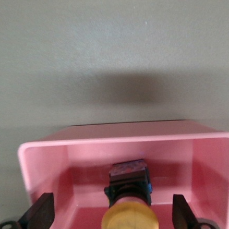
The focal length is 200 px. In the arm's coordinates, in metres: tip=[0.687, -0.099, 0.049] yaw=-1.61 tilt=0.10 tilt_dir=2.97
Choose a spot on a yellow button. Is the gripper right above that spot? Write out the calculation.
Yellow button: pixel (130, 225)
Where the gripper would land: (115, 199)
Offset right in the picture ≈ 0.012 m
Offset up in the picture ≈ 0.001 m
Picture right, in the arm's axes = (cos(yaw), sin(yaw)) = (cos(-1.61), sin(-1.61)) = (-0.039, -0.999)
Picture up, in the arm's axes = (-sin(yaw), cos(yaw)) = (0.999, -0.039)
Move = offset right · picture right + offset up · picture up = 0.012 · (-0.039, -0.999) + 0.001 · (0.999, -0.039) = (0.001, -0.012) m
New position = tip + move = (0.687, -0.099) + (0.001, -0.012) = (0.688, -0.111) m
Length of the move = √(0.001² + (-0.012)²) = 0.012 m
Lined up (within 0.02 m)? 0.012 < 0.02, so yes
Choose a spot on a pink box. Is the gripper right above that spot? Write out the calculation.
Pink box: pixel (211, 162)
Where the gripper would land: (115, 199)
Offset right in the picture ≈ 0.081 m
Offset up in the picture ≈ 0.026 m
Picture right, in the arm's axes = (cos(yaw), sin(yaw)) = (cos(-1.61), sin(-1.61)) = (-0.039, -0.999)
Picture up, in the arm's axes = (-sin(yaw), cos(yaw)) = (0.999, -0.039)
Move = offset right · picture right + offset up · picture up = 0.081 · (-0.039, -0.999) + 0.026 · (0.999, -0.039) = (0.023, -0.082) m
New position = tip + move = (0.687, -0.099) + (0.023, -0.082) = (0.710, -0.181) m
Length of the move = √(0.023² + (-0.082)²) = 0.085 m
Lined up (within 0.02 m)? 0.085 ≥ 0.02, so no
